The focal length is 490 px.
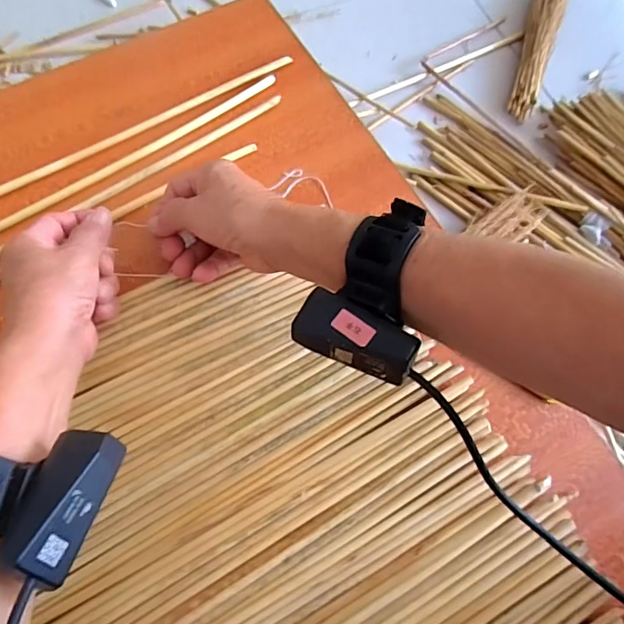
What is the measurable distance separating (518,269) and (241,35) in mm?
411

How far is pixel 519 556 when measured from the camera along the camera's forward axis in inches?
13.59

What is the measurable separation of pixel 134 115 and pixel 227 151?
102 millimetres

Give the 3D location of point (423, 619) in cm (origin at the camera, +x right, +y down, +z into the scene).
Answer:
(7.2, 20.2, 32.8)

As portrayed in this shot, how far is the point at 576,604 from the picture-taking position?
33.6 cm

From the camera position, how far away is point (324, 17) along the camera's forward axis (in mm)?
836

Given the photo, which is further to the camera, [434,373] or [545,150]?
[545,150]

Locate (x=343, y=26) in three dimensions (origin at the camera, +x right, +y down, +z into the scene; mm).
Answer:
(52, -485, 831)

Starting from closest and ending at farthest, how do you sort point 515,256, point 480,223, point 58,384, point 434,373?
1. point 515,256
2. point 58,384
3. point 434,373
4. point 480,223

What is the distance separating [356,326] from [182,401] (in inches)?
6.39

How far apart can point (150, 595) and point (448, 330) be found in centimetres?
26.0

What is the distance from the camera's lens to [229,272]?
0.399m

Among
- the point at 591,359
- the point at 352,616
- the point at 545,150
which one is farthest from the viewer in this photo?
the point at 545,150

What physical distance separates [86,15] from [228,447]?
82.6 centimetres

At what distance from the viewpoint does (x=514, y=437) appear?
0.381 metres

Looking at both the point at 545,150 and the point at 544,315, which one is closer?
the point at 544,315

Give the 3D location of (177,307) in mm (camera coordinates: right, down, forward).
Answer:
(-109, -4, 396)

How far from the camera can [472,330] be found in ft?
0.869

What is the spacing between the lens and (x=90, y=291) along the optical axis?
330 millimetres

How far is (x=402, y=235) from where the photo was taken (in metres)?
0.280

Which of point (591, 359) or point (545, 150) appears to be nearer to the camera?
point (591, 359)

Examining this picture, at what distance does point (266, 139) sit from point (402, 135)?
0.364 meters

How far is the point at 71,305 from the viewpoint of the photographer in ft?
1.018
